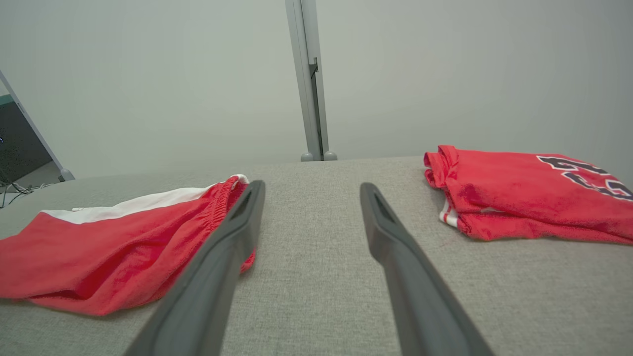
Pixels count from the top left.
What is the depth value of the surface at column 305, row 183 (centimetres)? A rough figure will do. 35
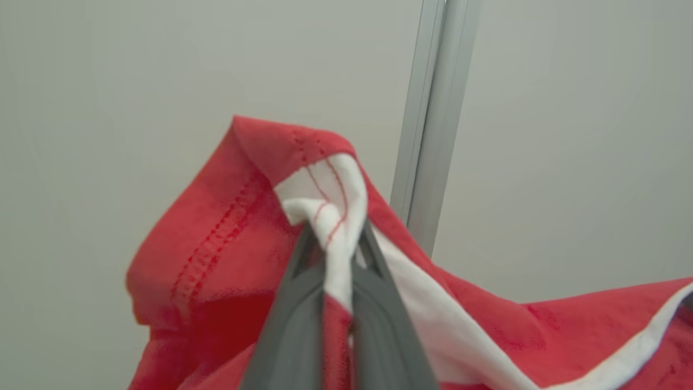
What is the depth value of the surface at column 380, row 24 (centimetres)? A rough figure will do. 38
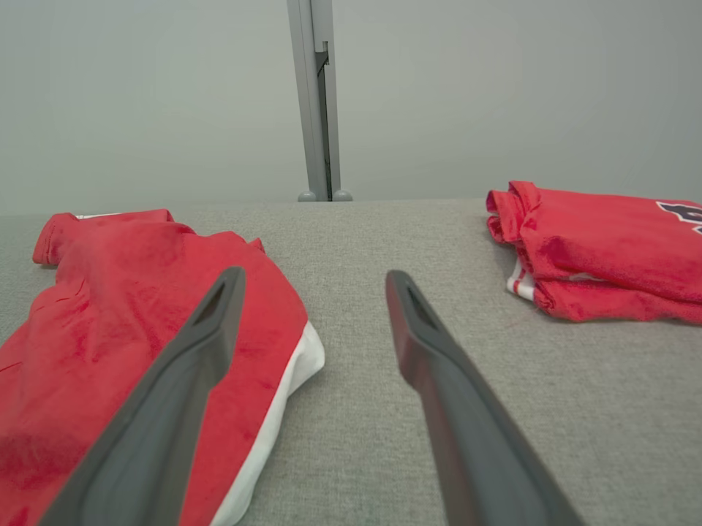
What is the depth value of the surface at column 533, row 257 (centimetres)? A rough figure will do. 24
